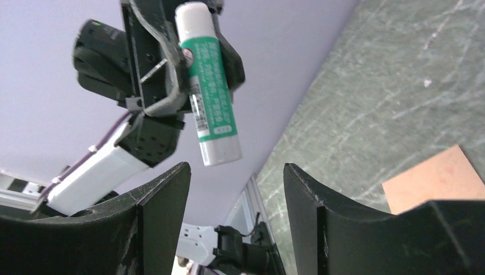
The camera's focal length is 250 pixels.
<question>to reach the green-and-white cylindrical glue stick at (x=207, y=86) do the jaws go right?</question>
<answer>No</answer>
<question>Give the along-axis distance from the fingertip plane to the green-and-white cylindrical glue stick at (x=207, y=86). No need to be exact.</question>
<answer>7 mm</answer>
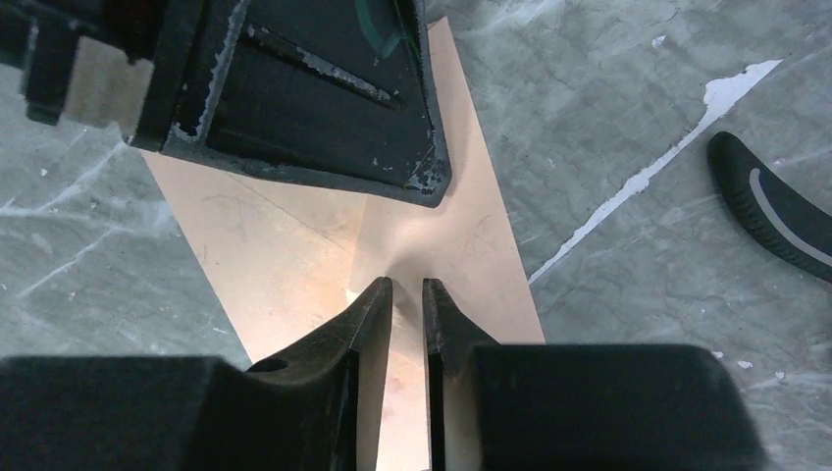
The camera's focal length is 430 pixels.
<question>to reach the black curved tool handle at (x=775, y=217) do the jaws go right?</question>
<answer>Yes</answer>
